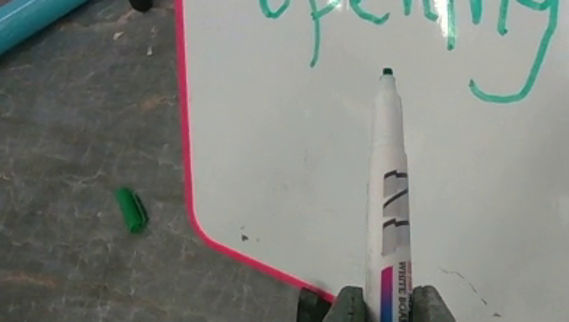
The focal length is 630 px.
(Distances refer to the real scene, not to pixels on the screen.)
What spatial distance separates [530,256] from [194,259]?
266mm

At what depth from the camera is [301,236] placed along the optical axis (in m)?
0.40

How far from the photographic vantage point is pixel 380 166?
15.3cm

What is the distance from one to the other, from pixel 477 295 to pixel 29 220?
0.40 m

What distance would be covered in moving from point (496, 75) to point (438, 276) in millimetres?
117

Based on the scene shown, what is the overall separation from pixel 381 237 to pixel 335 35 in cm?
21.5

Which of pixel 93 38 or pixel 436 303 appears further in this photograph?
pixel 93 38

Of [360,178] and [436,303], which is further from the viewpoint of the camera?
[360,178]

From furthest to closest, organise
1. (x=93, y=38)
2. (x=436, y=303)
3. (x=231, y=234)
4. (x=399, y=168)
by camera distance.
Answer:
(x=93, y=38)
(x=231, y=234)
(x=399, y=168)
(x=436, y=303)

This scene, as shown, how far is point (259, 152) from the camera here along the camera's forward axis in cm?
39.8

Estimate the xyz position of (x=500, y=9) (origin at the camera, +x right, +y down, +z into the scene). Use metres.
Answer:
(0.096, -0.068, 0.273)

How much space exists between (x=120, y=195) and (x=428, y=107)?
11.85 inches

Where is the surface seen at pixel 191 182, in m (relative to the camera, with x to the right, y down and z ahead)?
(-0.061, 0.016, 0.449)

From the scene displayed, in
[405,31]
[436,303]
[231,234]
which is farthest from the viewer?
[231,234]

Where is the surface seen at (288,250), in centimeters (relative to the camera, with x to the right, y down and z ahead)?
(0.4, 5.8, 40.8)

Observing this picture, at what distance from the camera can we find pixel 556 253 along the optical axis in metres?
0.28

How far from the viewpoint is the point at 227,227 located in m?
0.44

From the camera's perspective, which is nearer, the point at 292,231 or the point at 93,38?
the point at 292,231

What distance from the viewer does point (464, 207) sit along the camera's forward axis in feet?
1.03

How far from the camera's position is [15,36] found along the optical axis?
66.2cm

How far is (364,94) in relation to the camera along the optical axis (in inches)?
13.16

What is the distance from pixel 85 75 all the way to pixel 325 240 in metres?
0.34

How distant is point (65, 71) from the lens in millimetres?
640
